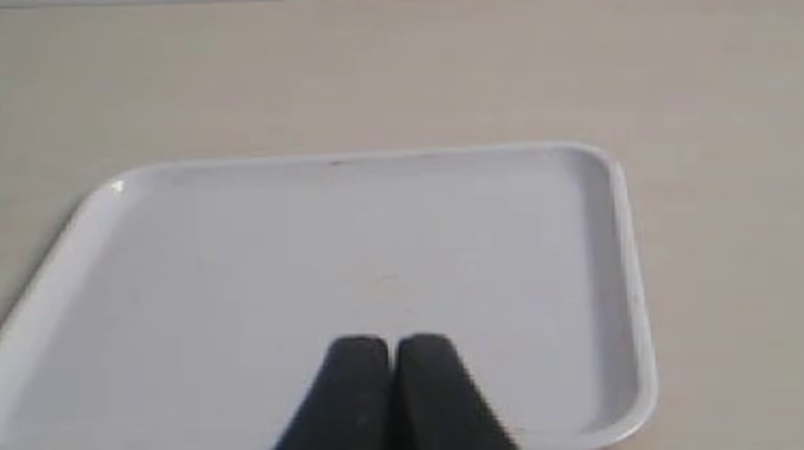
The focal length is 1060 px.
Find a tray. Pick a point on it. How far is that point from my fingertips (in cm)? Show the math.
Where the fingertips would meet: pixel (397, 417), depth ≈ 12.0 cm
Tray: pixel (164, 339), depth ≈ 43.7 cm
Ahead = object depth - fingertip depth = 43.7 - 12.0 = 31.7 cm
Right of the fingertips ≈ -9.1 cm
Down from the fingertips ≈ 5.7 cm
Distance = √(ahead² + right² + down²) = √(31.7² + (-9.1)² + 5.7²) = 33.5 cm
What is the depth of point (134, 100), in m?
0.636
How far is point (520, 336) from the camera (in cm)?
40.8
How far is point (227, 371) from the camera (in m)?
0.414
